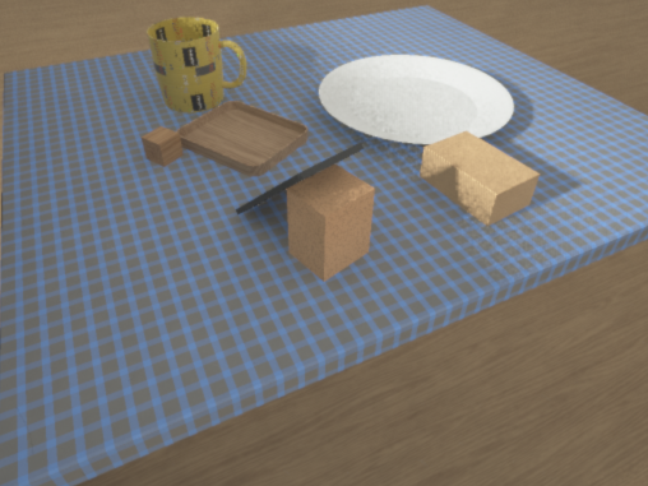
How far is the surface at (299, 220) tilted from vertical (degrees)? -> 0 degrees.
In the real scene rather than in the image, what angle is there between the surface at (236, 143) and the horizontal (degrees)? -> 0 degrees.
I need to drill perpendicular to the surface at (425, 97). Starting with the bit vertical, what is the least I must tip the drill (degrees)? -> 0 degrees.
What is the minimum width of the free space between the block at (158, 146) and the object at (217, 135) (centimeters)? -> 1.2 cm.
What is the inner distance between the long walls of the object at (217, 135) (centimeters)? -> 11.4 cm.
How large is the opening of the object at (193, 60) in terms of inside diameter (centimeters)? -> 9.5 cm.
